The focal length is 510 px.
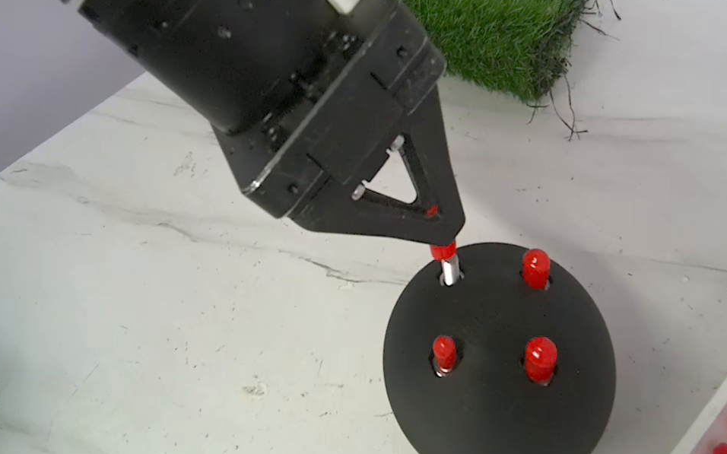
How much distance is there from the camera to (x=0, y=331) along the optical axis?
0.444 m

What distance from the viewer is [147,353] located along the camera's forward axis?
0.399 meters

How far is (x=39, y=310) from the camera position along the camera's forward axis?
44.7 cm

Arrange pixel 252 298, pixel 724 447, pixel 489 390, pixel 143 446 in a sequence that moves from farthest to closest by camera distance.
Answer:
pixel 252 298
pixel 143 446
pixel 724 447
pixel 489 390

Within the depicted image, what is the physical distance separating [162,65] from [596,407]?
219 mm

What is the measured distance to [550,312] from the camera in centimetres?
23.0

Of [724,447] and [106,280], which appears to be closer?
[724,447]

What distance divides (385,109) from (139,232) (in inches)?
15.45

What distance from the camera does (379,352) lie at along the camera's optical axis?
1.173 ft

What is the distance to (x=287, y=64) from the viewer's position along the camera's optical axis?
151mm

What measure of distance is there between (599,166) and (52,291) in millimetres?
473

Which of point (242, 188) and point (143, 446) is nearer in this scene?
point (242, 188)

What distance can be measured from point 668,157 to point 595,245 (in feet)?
0.321

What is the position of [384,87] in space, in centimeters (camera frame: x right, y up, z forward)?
(0.6, 3.6, 14.0)

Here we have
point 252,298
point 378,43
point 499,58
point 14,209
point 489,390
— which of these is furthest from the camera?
point 14,209

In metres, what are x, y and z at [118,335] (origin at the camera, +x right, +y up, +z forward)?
(-0.195, -0.080, 0.414)

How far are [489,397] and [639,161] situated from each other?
10.45 inches

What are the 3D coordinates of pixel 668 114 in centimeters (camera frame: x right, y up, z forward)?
(25.0, 8.7, 41.4)

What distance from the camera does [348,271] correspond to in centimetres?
40.0

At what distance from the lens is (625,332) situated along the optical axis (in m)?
0.330

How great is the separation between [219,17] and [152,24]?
18 millimetres

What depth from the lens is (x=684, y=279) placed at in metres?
0.339

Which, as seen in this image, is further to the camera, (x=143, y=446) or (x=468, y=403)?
(x=143, y=446)
